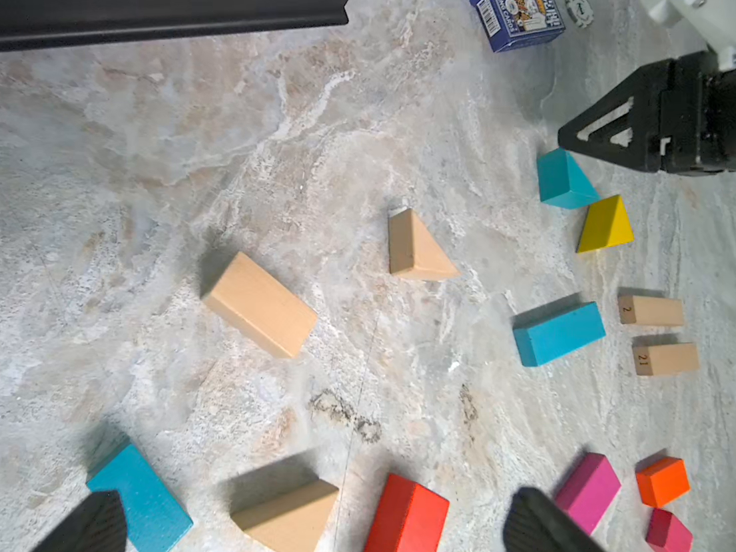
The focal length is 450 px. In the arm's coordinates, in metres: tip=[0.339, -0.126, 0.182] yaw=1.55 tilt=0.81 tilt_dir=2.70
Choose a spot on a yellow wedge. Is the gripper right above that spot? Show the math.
Yellow wedge: pixel (605, 225)
Where the gripper would land: (190, 428)
Gap right in the image ~ 0.346 m
Gap up in the image ~ 0.147 m
Image right, in the arm's axes = (cos(yaw), sin(yaw)) = (cos(1.55), sin(1.55)) = (0.021, 1.000)
Image up, in the arm's axes = (-sin(yaw), cos(yaw)) = (-1.000, 0.021)
Move = gap right * image right + gap up * image up = 0.346 * (0.021, 1.000) + 0.147 * (-1.000, 0.021) = (-0.140, 0.349) m
New position = tip + move = (0.339, -0.126) + (-0.140, 0.349) = (0.199, 0.223) m
Distance to move = sqrt((-0.140)**2 + 0.349**2) = 0.376 m
Lined up (within 0.02 m)? 0.376 >= 0.02, so no
